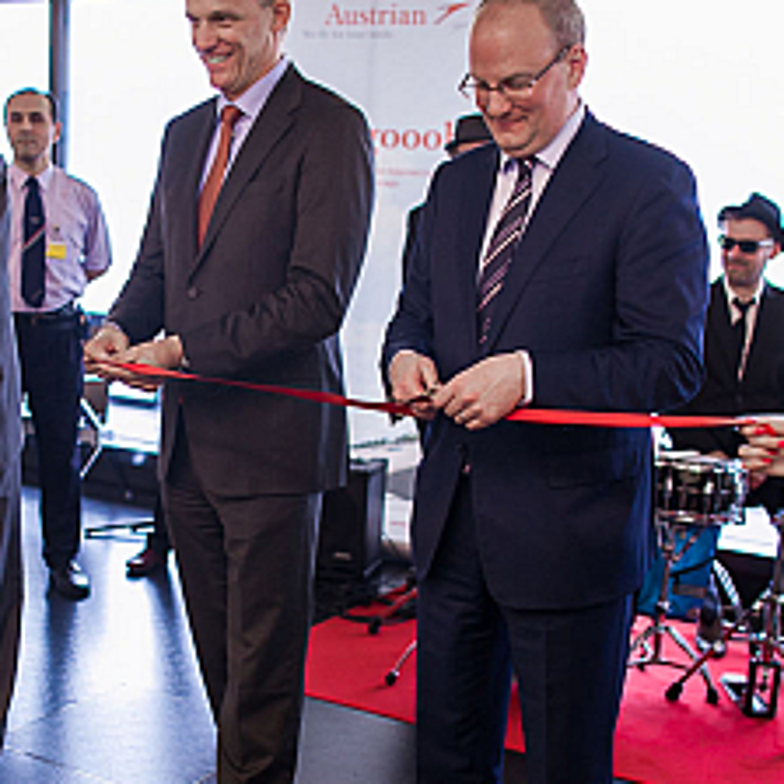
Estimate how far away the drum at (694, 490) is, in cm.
433.6
